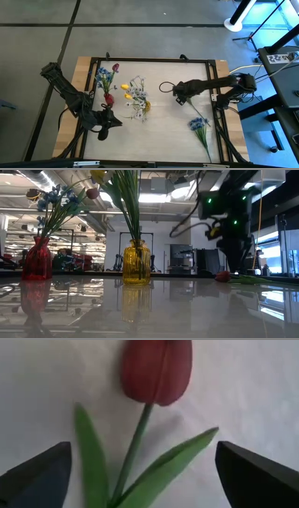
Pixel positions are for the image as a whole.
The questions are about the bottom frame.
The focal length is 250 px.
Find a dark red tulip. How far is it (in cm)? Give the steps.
Position in the image: (156, 349)
Opposite edges: (120, 359), (191, 359)
Apparent span = 191 - 120 = 71 px
Actual span ≈ 4.1 cm
Depth = focal length * actual span / apparent span = 250 * 4.1 / 71 = 14.4 cm
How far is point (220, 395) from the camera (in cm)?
17.0
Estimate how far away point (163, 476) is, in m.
0.149
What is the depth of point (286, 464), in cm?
19.5
